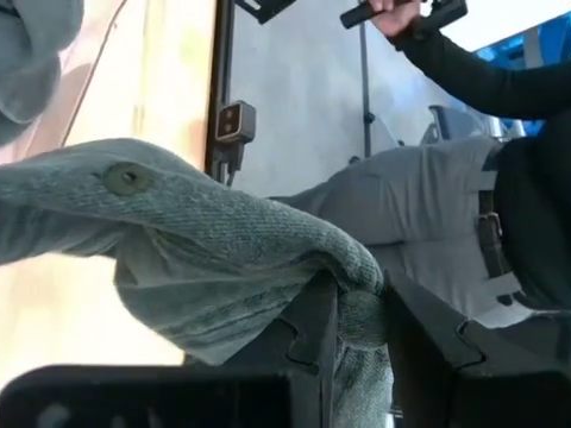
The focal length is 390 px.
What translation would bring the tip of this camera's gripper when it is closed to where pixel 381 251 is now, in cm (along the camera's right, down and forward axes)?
(19.7, 6.4, 74.0)

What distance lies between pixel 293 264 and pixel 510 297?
28.99 inches

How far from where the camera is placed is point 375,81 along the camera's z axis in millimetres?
2455

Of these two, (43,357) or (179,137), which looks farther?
(179,137)

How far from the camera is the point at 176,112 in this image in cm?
47.0

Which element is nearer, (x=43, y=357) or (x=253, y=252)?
(x=253, y=252)

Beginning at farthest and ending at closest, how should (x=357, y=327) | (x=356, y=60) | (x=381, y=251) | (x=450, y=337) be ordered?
1. (x=356, y=60)
2. (x=381, y=251)
3. (x=357, y=327)
4. (x=450, y=337)

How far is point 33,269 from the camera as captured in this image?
339 mm

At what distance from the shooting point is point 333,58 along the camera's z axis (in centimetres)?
212.5

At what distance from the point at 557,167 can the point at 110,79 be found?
657mm

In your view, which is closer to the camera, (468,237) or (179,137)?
(179,137)

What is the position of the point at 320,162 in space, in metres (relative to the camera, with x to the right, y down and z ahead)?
(0.175, -0.252, 1.882)

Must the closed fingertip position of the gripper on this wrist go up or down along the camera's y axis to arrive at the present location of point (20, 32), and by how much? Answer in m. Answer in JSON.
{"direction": "up", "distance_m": 0.123}

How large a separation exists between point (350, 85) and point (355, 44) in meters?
0.32

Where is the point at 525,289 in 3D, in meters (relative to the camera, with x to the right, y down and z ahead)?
(0.440, 0.139, 0.671)

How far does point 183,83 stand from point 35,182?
1.367 feet

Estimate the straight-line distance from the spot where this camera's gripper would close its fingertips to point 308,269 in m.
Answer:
0.01

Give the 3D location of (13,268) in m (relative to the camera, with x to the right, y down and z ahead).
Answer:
(-0.222, 0.045, 0.329)

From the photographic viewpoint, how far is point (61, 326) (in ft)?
1.14

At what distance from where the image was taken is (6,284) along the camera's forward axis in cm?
32.3

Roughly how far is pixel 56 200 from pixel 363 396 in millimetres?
100

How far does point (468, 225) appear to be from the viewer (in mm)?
718

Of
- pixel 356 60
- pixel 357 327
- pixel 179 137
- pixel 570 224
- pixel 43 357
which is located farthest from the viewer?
pixel 356 60

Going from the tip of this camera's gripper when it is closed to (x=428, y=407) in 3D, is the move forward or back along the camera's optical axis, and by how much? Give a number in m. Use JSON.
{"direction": "back", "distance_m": 0.048}

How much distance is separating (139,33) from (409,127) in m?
2.56

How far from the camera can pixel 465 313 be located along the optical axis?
754mm

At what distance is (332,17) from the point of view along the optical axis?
2.19 metres
